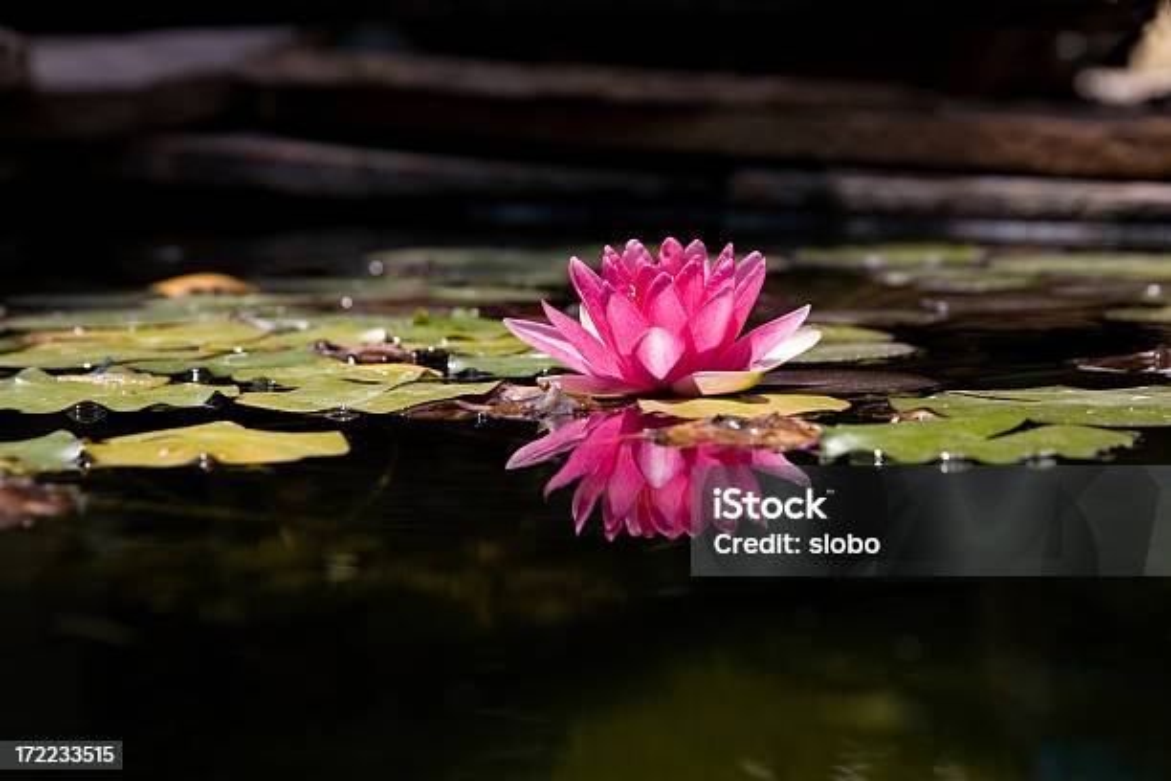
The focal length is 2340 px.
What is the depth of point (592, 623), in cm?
71.8
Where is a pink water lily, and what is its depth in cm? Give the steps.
Position in the image: (666, 324)
Opposite edges: (509, 328), (804, 320)
Apparent size = sqrt((804 - 509)**2 + (328 - 320)**2) = 295 px
Physical size ~ 12.1 cm
Depth = focal length * physical size / apparent size = 2340 * 12.1 / 295 = 96.0 cm
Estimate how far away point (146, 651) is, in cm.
69.9
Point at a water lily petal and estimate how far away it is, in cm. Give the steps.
Position in the image: (548, 341)
Opposite edges: (506, 318), (588, 366)
Apparent size = sqrt((588 - 506)**2 + (366 - 318)**2) = 95 px
Physical size ~ 4.0 cm
Depth = focal length * physical size / apparent size = 2340 * 4.0 / 95 = 98.5 cm
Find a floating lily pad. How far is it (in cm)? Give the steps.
Position in the image: (971, 439)
Opposite edges: (821, 439), (1135, 435)
Apparent size = sqrt((1135 - 821)**2 + (439 - 435)**2) = 314 px
Physical size ~ 11.6 cm
Depth = focal length * physical size / apparent size = 2340 * 11.6 / 314 = 86.4 cm
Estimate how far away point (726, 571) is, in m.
0.77
